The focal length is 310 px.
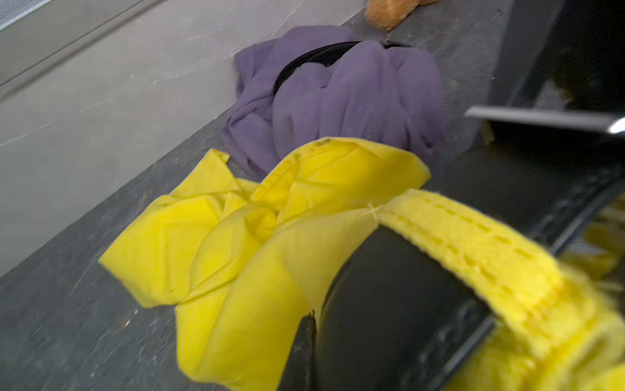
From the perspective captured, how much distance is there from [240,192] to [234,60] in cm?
29.7

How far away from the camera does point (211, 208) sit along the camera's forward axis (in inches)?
16.94

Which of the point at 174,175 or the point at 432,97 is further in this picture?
the point at 174,175

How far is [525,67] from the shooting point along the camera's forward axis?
8.8cm

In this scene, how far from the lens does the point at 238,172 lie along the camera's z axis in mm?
521

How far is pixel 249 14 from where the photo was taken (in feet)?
1.919

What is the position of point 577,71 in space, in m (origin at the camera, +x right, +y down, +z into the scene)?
(0.089, -0.039, 0.096)

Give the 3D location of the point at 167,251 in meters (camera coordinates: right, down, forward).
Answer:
(-0.180, 0.064, 0.404)

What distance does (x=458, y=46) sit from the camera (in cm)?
51.6

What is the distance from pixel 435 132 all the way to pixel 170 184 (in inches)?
17.75

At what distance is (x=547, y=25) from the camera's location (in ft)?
0.278

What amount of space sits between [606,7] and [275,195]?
0.373 meters

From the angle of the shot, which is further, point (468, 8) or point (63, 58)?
point (468, 8)

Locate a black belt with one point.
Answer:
(400, 329)

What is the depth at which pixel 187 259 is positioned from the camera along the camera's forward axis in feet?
1.303

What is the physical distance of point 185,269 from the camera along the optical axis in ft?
1.277

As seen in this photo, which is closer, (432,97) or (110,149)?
(432,97)

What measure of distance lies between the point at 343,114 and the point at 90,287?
0.442 metres
